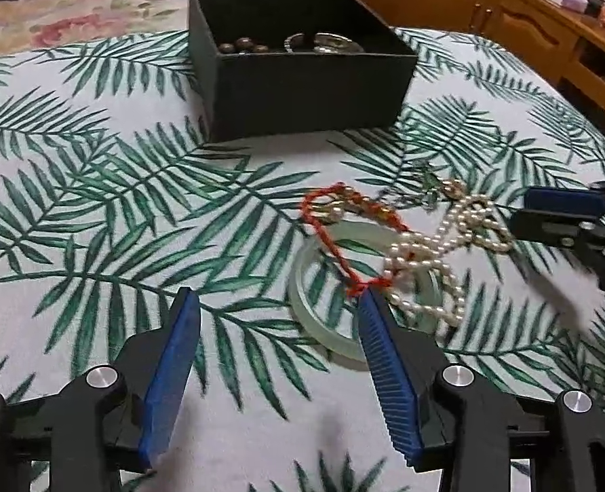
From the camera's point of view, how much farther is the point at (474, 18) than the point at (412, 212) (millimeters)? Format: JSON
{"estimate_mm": 1045}
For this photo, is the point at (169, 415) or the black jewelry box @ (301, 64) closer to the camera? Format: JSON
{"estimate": "point at (169, 415)"}
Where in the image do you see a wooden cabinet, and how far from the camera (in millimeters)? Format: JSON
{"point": [518, 16], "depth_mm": 1107}
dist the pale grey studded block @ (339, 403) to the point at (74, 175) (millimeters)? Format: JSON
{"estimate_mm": null}
